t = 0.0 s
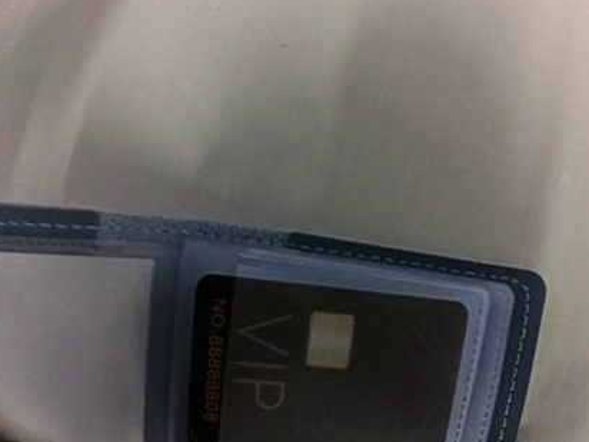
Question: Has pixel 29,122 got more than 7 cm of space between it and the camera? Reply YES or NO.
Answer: YES

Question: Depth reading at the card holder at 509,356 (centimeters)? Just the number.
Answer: 10.0

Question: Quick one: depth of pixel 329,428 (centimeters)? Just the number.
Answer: 9.8

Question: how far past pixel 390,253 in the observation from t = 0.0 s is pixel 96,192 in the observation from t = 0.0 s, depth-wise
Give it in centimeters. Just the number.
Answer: 2.8

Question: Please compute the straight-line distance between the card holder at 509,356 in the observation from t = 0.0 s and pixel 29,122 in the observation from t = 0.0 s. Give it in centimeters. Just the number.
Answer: 16.8

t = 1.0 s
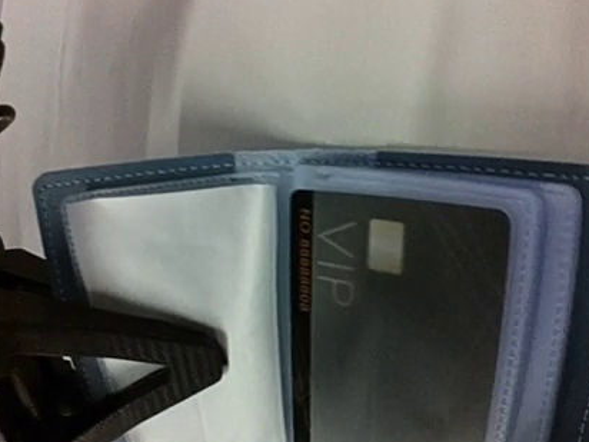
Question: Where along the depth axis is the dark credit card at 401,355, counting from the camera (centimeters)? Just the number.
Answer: 9.7

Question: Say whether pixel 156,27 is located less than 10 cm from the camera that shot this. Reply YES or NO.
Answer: NO

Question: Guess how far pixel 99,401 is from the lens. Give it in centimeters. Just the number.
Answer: 13.9

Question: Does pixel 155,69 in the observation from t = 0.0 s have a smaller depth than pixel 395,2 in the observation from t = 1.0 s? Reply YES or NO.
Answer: NO

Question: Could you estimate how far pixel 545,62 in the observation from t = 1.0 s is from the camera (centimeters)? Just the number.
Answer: 8.3

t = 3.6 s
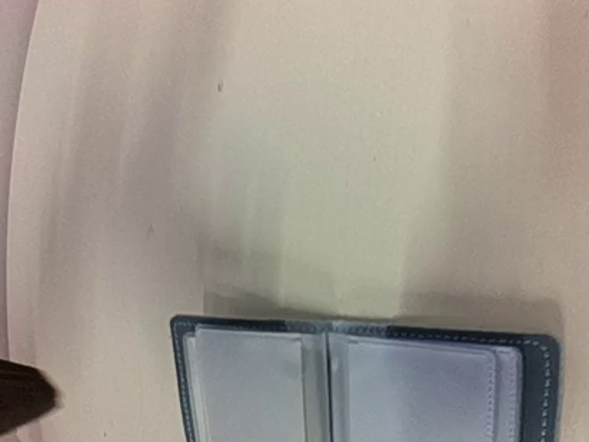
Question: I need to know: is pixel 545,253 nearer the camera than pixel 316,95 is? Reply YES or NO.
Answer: YES

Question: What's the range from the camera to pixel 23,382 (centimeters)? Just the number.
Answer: 12.6

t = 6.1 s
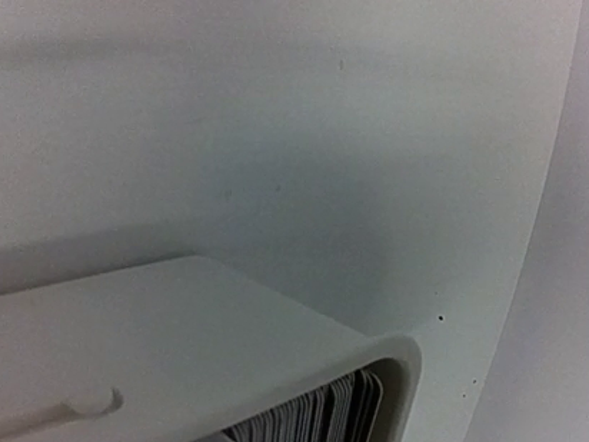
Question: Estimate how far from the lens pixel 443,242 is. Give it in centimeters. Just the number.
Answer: 20.3

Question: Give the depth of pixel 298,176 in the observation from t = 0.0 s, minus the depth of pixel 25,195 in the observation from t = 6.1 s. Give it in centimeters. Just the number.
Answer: 3.3

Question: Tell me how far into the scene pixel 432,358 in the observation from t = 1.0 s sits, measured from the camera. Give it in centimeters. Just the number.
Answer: 9.2

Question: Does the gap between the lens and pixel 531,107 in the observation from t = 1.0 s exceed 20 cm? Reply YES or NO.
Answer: NO

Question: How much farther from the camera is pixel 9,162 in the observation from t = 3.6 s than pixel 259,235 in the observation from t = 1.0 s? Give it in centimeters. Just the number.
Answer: 33.4

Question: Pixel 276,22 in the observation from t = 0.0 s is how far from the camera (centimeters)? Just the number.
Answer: 13.3

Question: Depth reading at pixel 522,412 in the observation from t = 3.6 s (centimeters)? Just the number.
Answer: 12.3

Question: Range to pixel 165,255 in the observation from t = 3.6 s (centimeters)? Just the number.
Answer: 25.1

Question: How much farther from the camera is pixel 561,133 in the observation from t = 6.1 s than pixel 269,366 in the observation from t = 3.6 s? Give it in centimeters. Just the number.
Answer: 8.3

